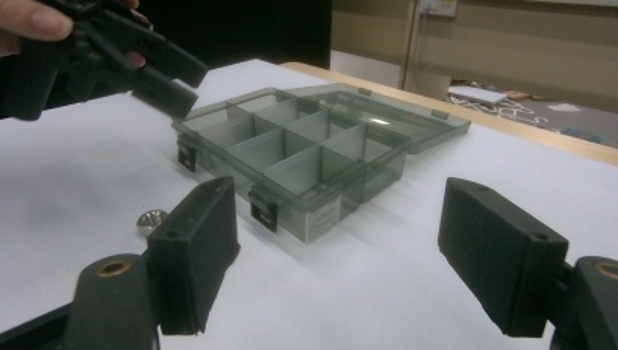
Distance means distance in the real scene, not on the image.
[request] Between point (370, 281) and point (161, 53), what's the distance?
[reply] around 0.254 meters
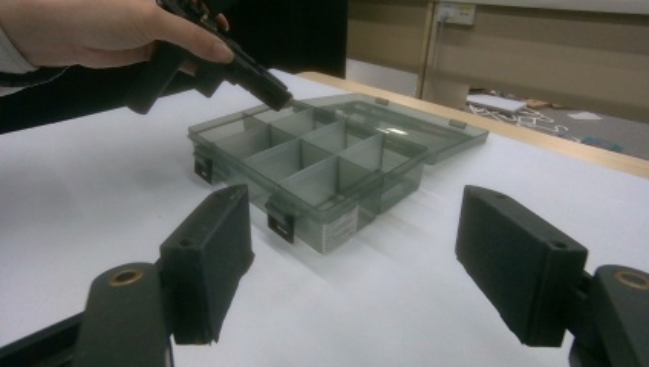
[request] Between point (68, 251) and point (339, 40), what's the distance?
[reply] around 1.423 meters
